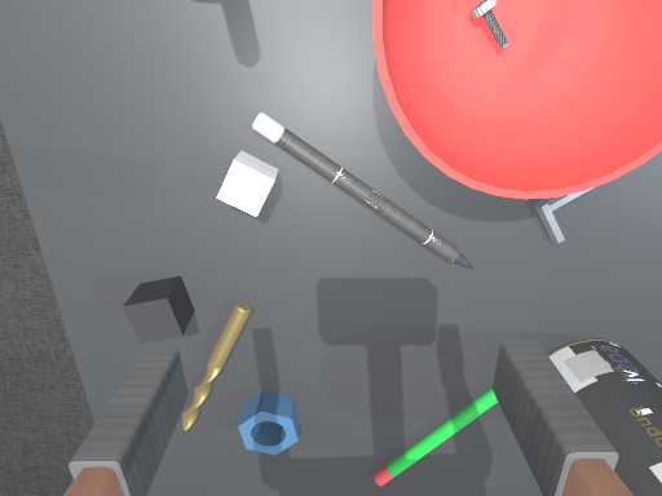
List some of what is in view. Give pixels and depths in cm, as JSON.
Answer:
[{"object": "bolt", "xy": [490, 21], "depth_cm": 16.9}, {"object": "bowl", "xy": [526, 91], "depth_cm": 18.6}, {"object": "block", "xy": [247, 184], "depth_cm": 18.5}, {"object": "pen", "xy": [357, 189], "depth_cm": 19.9}, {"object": "nut", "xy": [269, 432], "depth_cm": 26.6}, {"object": "cube", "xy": [159, 309], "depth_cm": 20.7}]

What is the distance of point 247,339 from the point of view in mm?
243

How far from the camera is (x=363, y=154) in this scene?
0.201m

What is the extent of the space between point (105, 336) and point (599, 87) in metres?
0.273

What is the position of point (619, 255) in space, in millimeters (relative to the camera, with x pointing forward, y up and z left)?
(227, -4, -154)

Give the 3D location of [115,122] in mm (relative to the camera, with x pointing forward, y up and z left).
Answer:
(191, 57, 97)

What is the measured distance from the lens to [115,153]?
19.7cm

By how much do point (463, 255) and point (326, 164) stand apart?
8.9cm

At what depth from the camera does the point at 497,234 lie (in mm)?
220

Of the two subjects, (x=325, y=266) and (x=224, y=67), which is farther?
(x=325, y=266)

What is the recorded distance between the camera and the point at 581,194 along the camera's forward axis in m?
0.206

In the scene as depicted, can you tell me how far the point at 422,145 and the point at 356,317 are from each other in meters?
0.118

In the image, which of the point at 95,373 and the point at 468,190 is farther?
the point at 95,373

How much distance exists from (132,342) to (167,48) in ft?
0.520

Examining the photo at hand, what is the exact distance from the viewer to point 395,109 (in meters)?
0.144

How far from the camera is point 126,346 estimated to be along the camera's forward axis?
0.798 feet

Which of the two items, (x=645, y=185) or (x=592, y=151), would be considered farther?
(x=645, y=185)

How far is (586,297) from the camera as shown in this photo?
23.8cm
